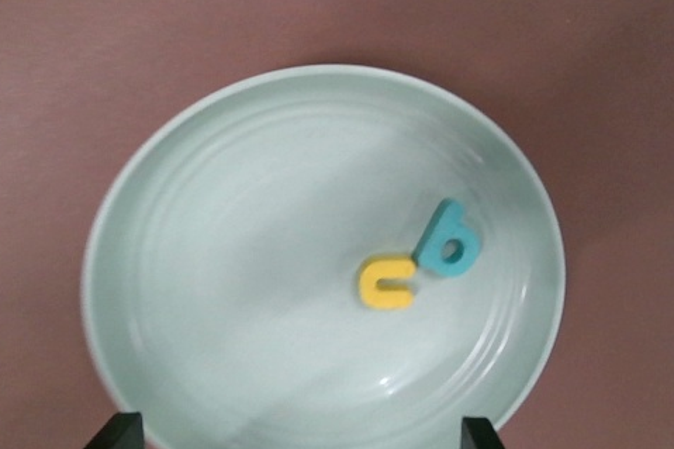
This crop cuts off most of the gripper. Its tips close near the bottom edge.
<question>What's the lateral misalignment of the plate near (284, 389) relative to the jaws?</question>
<answer>In the left-right direction, the plate is displaced from the claw by 1.6 centimeters left.</answer>
<question>How much approach distance remains between the fingertips and the plate?</question>
<answer>Along the tool axis, the plate sits beyond the tool tip by 9.5 centimeters.</answer>
